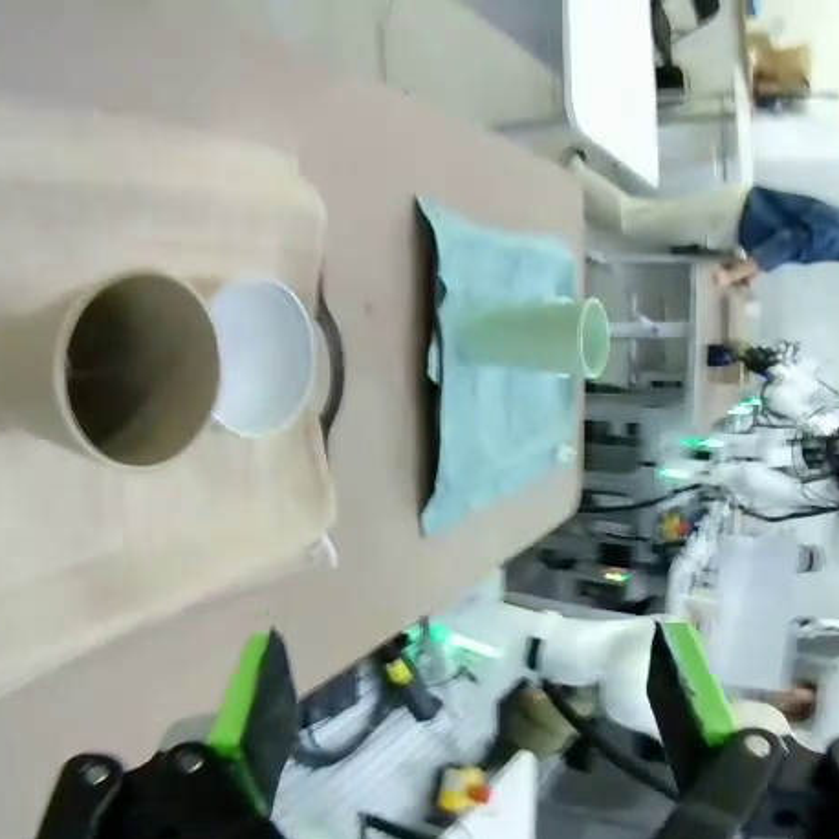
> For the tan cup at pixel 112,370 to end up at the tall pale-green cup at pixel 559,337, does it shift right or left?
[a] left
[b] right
[b] right
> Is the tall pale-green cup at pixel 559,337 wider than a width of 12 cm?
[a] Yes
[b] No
[b] No
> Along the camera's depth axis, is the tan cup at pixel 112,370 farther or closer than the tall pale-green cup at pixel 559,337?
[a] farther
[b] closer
[b] closer
